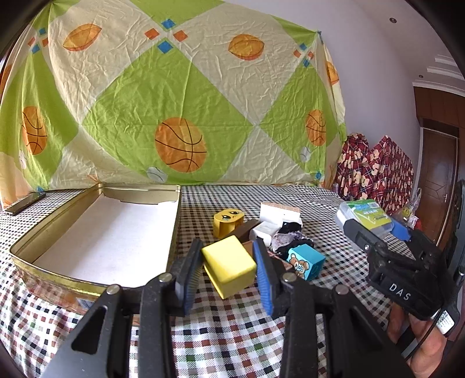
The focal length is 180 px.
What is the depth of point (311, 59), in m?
0.53
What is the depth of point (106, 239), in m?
0.21
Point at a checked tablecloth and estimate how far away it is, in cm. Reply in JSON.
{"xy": [232, 343], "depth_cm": 10.8}
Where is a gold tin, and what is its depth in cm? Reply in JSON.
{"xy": [96, 233], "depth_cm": 21.7}
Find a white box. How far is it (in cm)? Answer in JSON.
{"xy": [279, 214], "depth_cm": 31.9}
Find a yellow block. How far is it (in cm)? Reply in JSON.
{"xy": [230, 266], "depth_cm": 9.7}
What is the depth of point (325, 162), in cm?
70.0
